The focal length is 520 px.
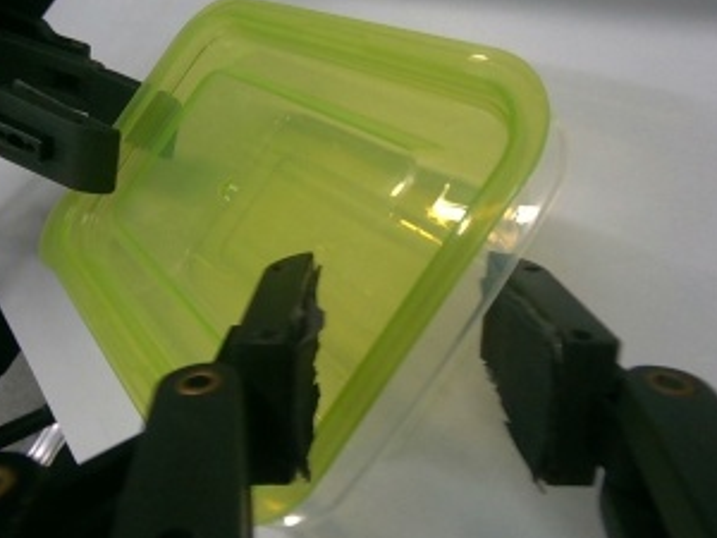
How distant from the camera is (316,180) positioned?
0.190m

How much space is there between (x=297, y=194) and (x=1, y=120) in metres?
0.096

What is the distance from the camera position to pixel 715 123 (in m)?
0.129

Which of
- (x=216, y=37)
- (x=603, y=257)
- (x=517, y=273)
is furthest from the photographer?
(x=216, y=37)

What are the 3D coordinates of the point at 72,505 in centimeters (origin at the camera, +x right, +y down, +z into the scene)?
(-3.3, 2.7, 6.0)

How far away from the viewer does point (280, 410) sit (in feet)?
0.248

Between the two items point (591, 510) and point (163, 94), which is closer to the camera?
point (591, 510)

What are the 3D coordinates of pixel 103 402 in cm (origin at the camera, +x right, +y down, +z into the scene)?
(-10.4, 5.5, 21.2)

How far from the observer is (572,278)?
0.438 ft

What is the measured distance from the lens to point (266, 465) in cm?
7.9

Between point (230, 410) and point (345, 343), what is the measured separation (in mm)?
96

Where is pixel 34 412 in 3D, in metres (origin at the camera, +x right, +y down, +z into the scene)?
(-0.795, 0.352, 1.267)

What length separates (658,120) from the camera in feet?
0.449

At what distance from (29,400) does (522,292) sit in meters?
1.672

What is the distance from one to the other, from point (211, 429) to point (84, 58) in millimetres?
209

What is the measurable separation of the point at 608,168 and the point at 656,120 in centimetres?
1.7

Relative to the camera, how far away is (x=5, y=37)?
20.6 cm

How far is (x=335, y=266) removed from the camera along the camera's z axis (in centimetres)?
17.3

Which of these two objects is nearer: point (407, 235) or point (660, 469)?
point (660, 469)

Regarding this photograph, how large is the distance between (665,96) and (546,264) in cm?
5.5

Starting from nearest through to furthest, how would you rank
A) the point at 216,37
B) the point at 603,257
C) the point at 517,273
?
the point at 517,273 < the point at 603,257 < the point at 216,37

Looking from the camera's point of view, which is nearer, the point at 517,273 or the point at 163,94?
the point at 517,273

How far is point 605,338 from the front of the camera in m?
0.072
